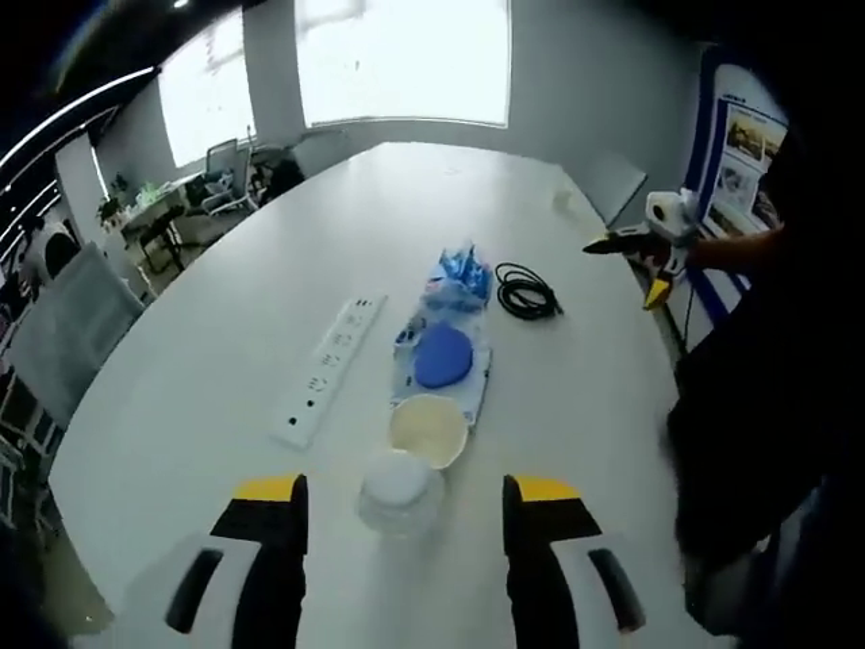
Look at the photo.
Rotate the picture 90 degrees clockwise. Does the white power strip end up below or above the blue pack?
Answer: above
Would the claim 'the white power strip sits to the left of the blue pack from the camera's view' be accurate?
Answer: yes
